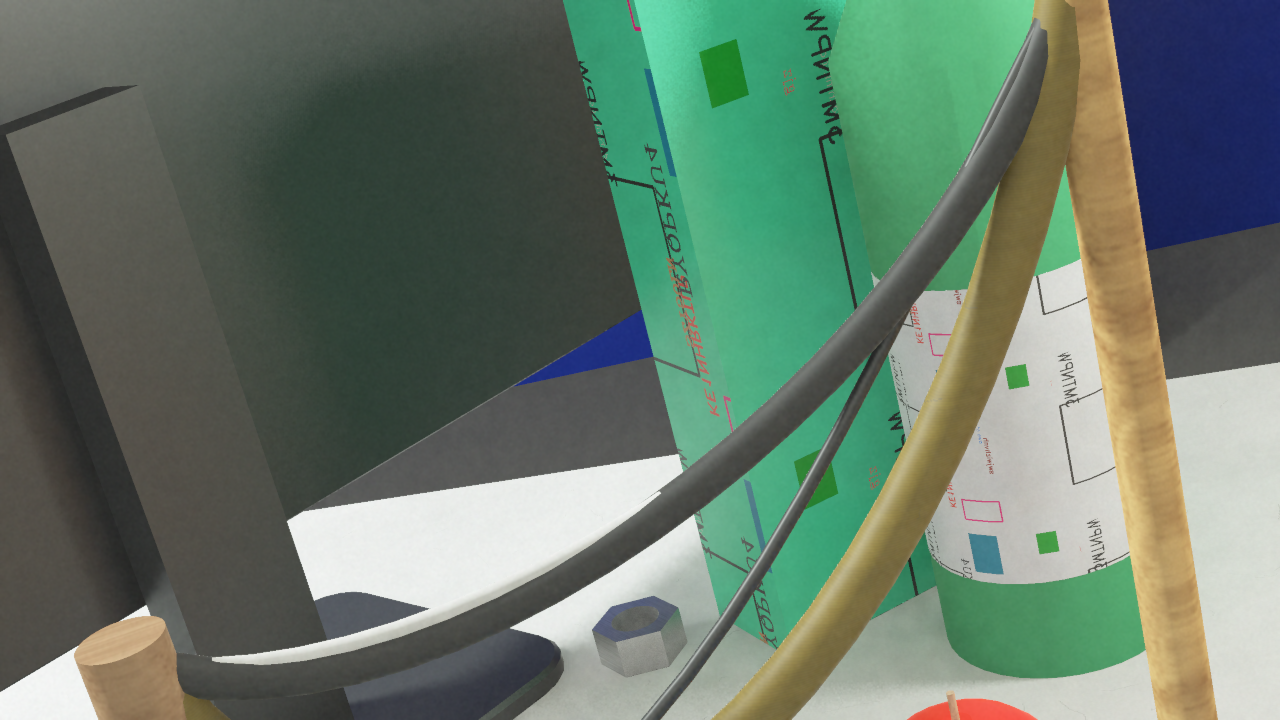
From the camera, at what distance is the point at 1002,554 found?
26.16 inches

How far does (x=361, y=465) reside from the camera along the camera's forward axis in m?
0.779

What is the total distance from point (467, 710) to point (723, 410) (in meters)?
0.162

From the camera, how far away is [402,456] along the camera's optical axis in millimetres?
2972

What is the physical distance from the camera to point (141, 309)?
2.192 ft

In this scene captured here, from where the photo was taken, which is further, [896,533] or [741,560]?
[741,560]

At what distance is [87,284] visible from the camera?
2.138 ft

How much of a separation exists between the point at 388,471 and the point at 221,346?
2252 mm

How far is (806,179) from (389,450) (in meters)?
0.223

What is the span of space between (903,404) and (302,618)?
251mm

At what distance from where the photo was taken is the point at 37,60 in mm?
661

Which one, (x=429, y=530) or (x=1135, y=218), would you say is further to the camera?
(x=429, y=530)

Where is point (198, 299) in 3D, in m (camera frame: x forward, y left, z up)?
(0.685, 0.164, 0.022)

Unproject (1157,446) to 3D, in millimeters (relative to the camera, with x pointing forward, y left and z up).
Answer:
(404, -113, -19)

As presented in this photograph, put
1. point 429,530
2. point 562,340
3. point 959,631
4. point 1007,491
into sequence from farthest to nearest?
1. point 429,530
2. point 562,340
3. point 959,631
4. point 1007,491

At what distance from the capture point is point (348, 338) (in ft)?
2.525

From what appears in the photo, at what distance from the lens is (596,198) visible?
2.853 feet

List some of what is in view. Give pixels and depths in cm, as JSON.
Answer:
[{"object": "nut", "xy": [639, 636], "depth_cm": 74.7}]
